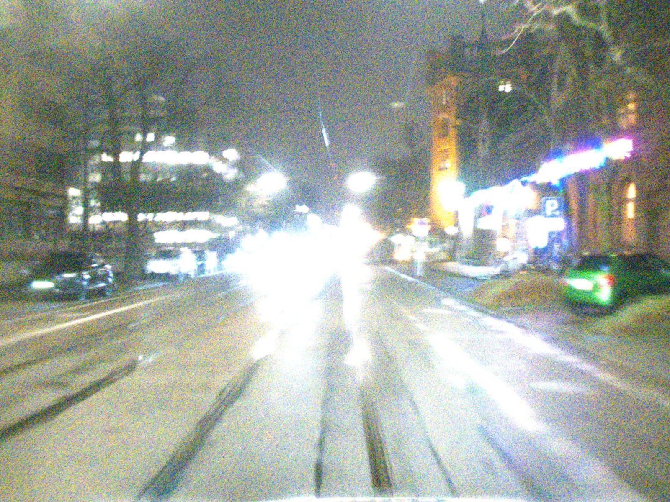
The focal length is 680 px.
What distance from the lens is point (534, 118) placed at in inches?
832

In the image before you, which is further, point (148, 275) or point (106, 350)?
point (148, 275)

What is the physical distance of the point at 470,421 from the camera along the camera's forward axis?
652 centimetres

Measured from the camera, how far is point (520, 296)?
19.2m

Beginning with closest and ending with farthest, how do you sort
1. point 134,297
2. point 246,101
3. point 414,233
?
point 134,297 < point 246,101 < point 414,233

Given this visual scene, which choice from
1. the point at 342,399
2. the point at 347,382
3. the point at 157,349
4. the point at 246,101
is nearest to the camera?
the point at 342,399

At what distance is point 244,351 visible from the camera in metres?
10.9

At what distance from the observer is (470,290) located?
22.3 meters

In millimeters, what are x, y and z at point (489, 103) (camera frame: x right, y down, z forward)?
(4991, -4547, 21653)

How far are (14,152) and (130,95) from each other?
81.9 feet

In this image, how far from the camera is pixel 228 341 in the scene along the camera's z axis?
1202 centimetres

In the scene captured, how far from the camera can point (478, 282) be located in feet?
73.8

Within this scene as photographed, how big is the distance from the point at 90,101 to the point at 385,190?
57.9ft

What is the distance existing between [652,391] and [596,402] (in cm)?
119

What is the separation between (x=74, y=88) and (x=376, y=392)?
74.0 feet

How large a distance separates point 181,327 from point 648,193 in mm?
17140

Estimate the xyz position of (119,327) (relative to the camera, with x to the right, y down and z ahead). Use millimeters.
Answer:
(-4437, 1500, 14129)

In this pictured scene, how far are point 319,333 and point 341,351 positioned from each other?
2319 millimetres

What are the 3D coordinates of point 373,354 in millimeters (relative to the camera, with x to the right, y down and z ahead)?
(599, 1513, 10404)

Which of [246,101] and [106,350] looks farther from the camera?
[246,101]

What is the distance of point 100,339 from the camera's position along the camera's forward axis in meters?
12.2

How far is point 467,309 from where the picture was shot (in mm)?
20077
